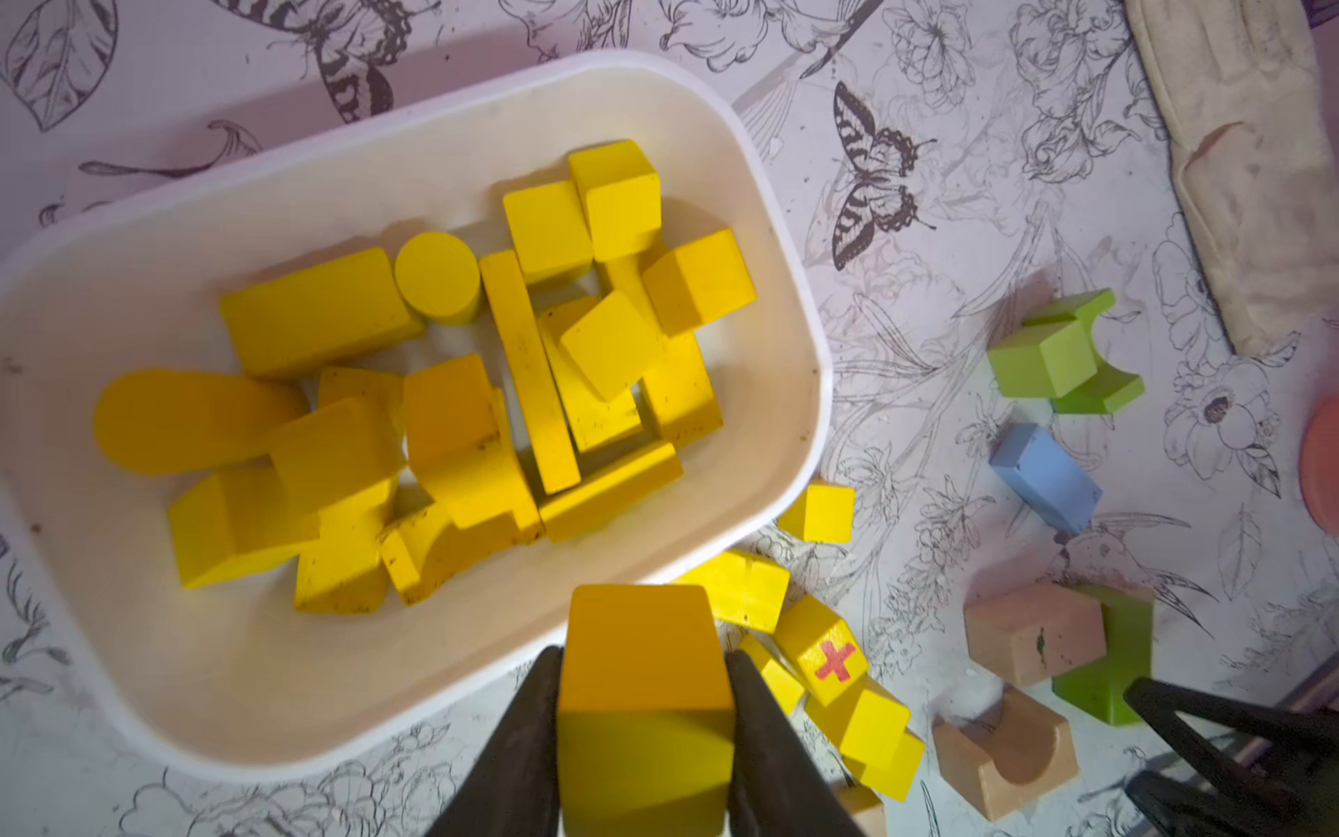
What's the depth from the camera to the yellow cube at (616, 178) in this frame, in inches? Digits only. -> 6.9
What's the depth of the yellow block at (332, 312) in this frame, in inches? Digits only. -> 6.7
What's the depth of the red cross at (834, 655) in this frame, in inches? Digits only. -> 8.5
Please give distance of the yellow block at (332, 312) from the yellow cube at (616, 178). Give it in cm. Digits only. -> 11.2
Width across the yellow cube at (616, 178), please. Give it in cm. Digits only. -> 3.0
